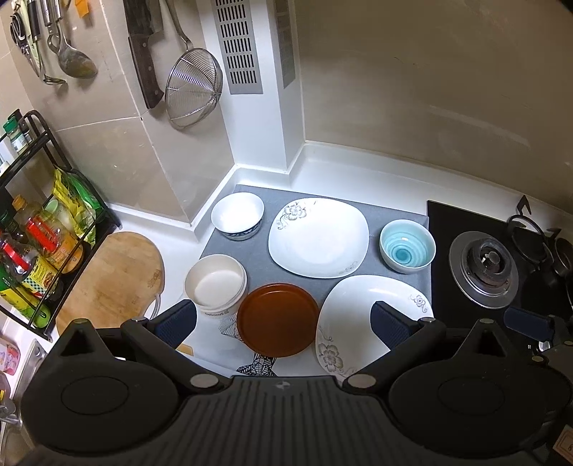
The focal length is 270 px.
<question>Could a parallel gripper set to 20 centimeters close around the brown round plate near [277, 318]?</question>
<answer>Yes.</answer>
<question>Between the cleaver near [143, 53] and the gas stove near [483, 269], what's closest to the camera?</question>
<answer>The cleaver is nearer.</answer>
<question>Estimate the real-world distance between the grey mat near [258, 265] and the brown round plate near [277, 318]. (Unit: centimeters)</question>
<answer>12.6 centimeters or so.</answer>
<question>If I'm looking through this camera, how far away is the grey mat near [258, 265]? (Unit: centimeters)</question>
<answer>55.1 centimeters, roughly.</answer>
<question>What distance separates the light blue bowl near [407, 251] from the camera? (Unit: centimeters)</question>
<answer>The light blue bowl near [407, 251] sits about 53.3 centimeters away.</answer>
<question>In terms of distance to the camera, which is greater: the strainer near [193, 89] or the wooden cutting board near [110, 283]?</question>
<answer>Farther: the wooden cutting board</answer>
